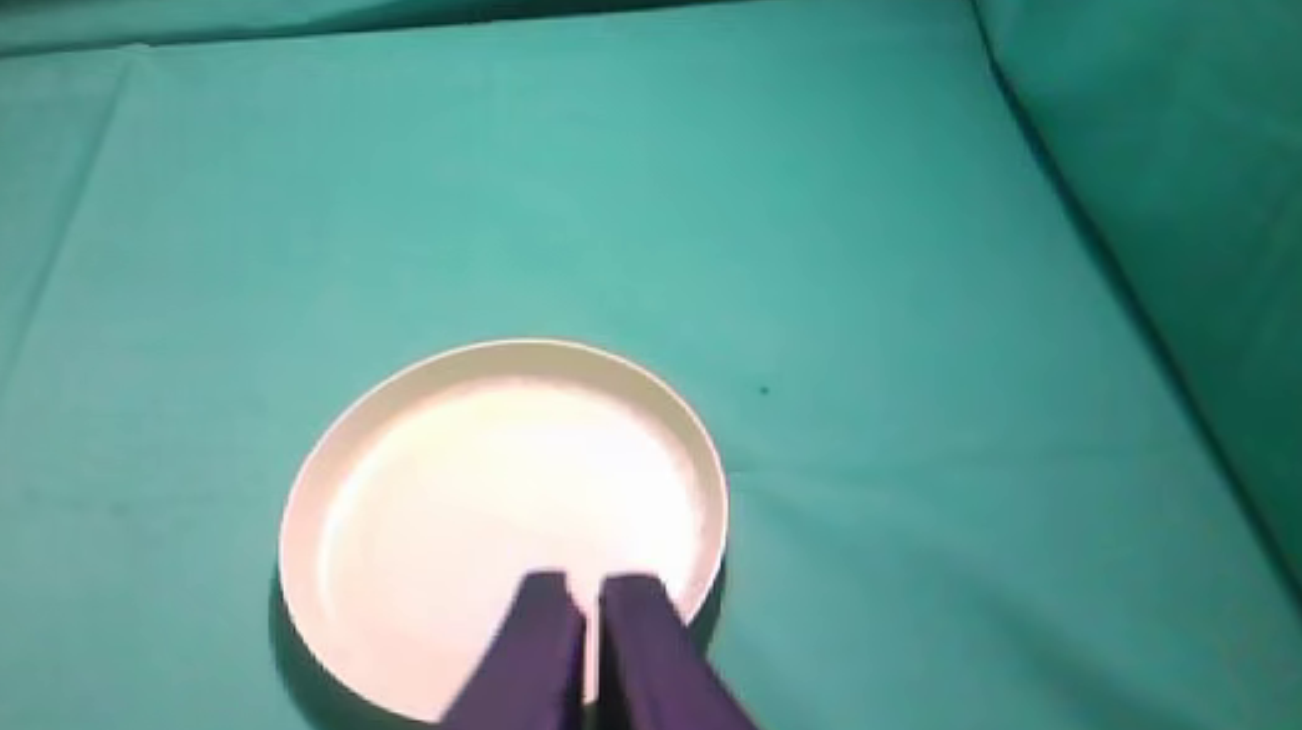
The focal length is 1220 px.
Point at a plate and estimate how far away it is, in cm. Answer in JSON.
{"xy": [505, 458], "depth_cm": 55.2}
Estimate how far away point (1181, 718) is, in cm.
44.6
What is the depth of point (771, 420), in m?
0.556
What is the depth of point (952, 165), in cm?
65.8
